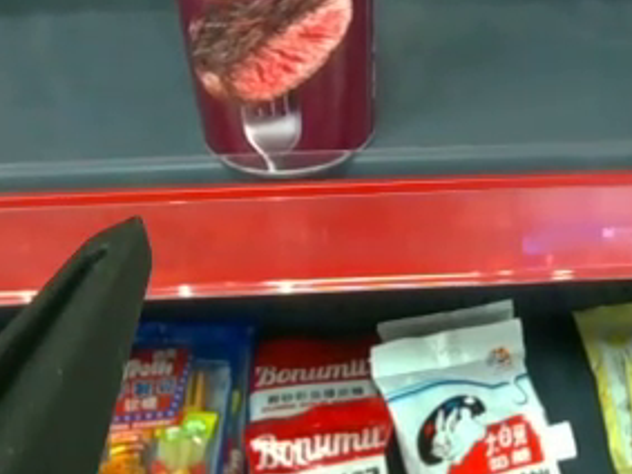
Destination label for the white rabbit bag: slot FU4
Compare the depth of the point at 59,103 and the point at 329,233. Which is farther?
the point at 59,103

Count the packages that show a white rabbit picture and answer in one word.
One

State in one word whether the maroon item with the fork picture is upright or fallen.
Upright

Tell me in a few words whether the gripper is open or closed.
Can't tell; only one finger visible

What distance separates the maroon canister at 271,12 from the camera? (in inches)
8.9 in

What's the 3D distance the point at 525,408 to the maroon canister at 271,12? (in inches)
19.0 in

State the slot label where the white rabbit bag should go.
The white rabbit bag should go in slot FU4.

